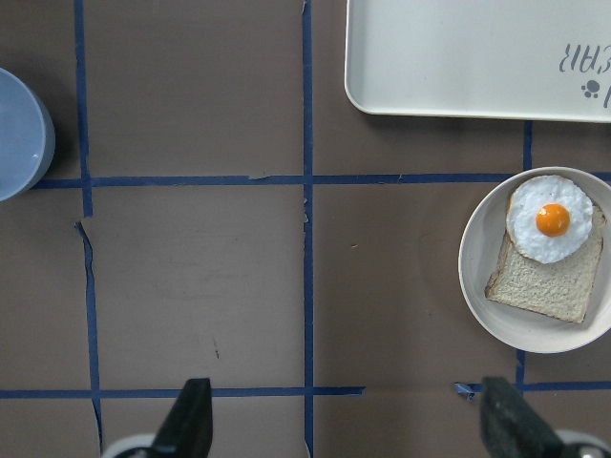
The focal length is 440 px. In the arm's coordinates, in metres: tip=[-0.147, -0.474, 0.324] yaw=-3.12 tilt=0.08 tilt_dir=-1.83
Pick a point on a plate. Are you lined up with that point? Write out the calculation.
Plate: at (525, 329)
Going straight down, the gripper lands at: (315, 272)
Gap right in the image ~ 0.228 m
Gap up in the image ~ -0.067 m
Image right, in the arm's axes = (cos(yaw), sin(yaw)) = (cos(-3.12), sin(-3.12)) = (-1.000, -0.022)
Image up, in the arm's axes = (-sin(yaw), cos(yaw)) = (0.022, -1.000)
Move = gap right * image right + gap up * image up = 0.228 * (-1.000, -0.022) + (-0.067) * (0.022, -1.000) = (-0.229, 0.062) m
Goal = tip + move = (-0.147, -0.474) + (-0.229, 0.062) = (-0.376, -0.412) m
Distance to move = sqrt((-0.229)**2 + 0.062**2) = 0.237 m
Lined up (within 0.02 m)? 0.237 >= 0.02, so no
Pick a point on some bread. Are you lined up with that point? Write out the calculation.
Bread: at (555, 290)
Going straight down, the gripper lands at: (315, 272)
Gap right in the image ~ 0.257 m
Gap up in the image ~ -0.024 m
Image right, in the arm's axes = (cos(yaw), sin(yaw)) = (cos(-3.12), sin(-3.12)) = (-1.000, -0.022)
Image up, in the arm's axes = (-sin(yaw), cos(yaw)) = (0.022, -1.000)
Move = gap right * image right + gap up * image up = 0.257 * (-1.000, -0.022) + (-0.024) * (0.022, -1.000) = (-0.258, 0.018) m
Goal = tip + move = (-0.147, -0.474) + (-0.258, 0.018) = (-0.405, -0.456) m
Distance to move = sqrt((-0.258)**2 + 0.018**2) = 0.259 m
Lined up (within 0.02 m)? 0.259 >= 0.02, so no
